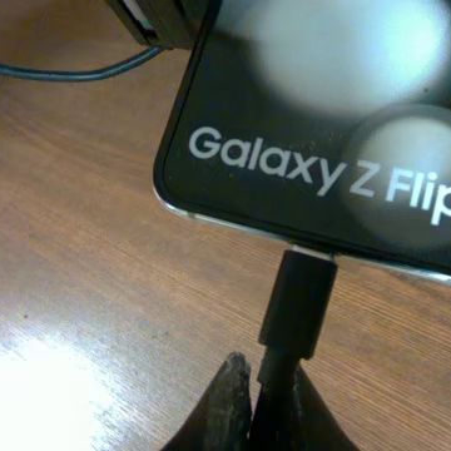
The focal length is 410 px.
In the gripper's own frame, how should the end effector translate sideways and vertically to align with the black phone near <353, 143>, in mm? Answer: right 17 millimetres and up 53 millimetres
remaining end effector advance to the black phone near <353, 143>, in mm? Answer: 7 millimetres
